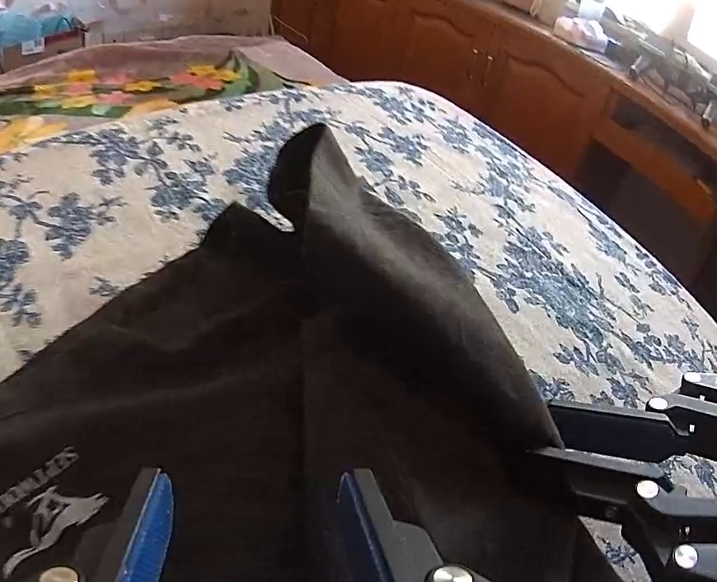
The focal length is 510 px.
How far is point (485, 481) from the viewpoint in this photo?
15.5cm

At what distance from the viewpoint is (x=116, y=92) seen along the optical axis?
0.948 meters

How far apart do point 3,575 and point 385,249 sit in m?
0.161

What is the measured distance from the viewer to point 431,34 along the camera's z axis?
1472mm

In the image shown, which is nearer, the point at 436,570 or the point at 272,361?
the point at 436,570

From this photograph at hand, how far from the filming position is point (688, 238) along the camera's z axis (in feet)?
3.915

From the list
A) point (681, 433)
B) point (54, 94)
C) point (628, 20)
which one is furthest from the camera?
point (628, 20)

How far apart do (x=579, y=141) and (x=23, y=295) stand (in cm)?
134.9

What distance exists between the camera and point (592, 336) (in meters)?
0.252

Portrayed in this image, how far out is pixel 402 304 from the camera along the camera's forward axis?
0.539 ft

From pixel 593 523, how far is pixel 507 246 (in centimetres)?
16.4

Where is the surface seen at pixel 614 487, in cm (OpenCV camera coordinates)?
(8.1, 5.5, 13.2)

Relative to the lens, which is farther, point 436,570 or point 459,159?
point 459,159

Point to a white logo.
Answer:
(49, 514)

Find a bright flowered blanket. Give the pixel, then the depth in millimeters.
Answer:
[33,110], 842 millimeters

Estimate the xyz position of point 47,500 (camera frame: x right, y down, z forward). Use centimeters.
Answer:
(-9.2, 6.3, 12.2)

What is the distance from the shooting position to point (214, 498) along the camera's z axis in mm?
136

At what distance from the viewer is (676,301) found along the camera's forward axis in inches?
12.12

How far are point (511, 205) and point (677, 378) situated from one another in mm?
153
